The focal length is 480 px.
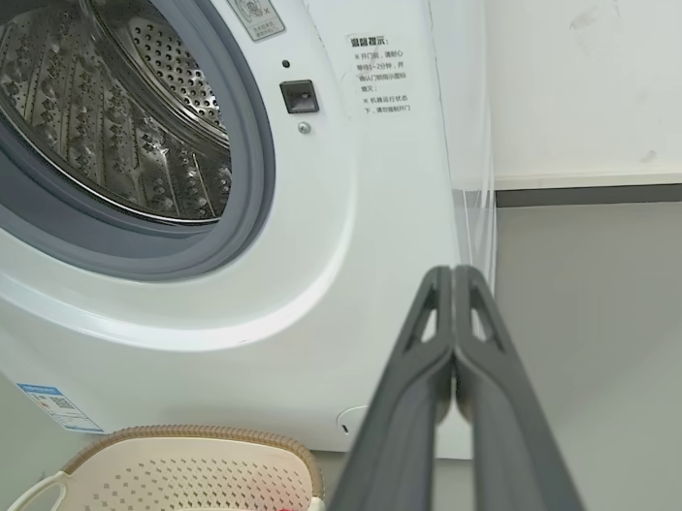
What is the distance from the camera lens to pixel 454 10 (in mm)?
361

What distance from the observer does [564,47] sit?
77.1 centimetres

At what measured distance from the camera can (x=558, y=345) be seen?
27.25 inches

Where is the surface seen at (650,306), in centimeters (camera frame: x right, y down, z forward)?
(49.4, 8.4, 69.1)

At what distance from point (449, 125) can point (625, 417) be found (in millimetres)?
492

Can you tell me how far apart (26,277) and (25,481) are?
1.274 feet

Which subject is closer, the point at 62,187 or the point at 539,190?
the point at 62,187

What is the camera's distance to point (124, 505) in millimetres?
626

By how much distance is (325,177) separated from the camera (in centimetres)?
38.3

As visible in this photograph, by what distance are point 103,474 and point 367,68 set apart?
552mm

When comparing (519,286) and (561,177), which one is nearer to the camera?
(519,286)

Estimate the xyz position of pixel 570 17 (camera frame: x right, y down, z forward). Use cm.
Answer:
(37.9, -40.2, 73.9)

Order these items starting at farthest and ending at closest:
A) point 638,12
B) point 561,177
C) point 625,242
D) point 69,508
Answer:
point 561,177
point 625,242
point 638,12
point 69,508

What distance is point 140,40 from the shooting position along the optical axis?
2.557 feet

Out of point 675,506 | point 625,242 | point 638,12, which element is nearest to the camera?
point 675,506

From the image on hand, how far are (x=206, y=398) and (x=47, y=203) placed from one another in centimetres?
26.8

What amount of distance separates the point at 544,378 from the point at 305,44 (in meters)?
0.559

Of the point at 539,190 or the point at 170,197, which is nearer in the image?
the point at 170,197

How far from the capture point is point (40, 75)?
64.1 centimetres

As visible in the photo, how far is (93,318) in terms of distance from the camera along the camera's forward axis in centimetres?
58.9

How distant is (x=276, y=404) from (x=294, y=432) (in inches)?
2.40

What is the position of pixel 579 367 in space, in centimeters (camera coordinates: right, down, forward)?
(34.5, 16.6, 65.1)

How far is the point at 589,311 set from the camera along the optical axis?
28.49 inches
